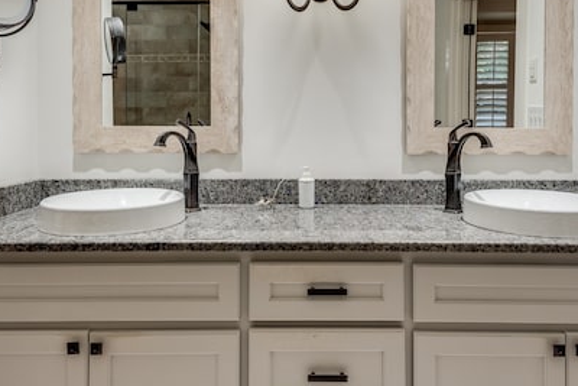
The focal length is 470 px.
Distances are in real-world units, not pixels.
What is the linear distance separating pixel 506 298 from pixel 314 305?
0.48 metres

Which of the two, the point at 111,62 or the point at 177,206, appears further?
the point at 111,62

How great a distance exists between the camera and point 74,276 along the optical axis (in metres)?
1.24

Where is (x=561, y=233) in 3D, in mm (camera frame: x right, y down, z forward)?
(686, 102, 1129)

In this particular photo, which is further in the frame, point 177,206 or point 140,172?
point 140,172

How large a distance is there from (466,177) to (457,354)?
68 cm

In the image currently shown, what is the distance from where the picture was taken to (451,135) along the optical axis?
148 centimetres

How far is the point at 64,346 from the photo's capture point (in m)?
1.24

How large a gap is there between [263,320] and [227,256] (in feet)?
0.59

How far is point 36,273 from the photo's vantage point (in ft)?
4.08

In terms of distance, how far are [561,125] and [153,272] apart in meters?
1.39

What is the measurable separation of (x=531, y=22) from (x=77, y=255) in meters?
1.57

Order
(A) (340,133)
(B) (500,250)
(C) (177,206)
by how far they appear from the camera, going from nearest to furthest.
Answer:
(B) (500,250), (C) (177,206), (A) (340,133)

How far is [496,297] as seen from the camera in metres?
1.14

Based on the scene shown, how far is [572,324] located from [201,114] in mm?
1287

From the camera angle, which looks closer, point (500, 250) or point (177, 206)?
point (500, 250)

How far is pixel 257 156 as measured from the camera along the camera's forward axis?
5.51ft

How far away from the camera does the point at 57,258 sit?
1243 millimetres

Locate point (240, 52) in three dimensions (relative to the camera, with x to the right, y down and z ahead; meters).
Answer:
(-0.17, -0.50, 1.64)

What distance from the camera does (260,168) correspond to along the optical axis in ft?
5.52

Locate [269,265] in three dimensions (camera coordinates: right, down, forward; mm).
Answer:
(-43, 175, 1191)

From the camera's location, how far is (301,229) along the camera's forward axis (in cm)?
129

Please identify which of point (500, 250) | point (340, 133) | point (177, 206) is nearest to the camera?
point (500, 250)
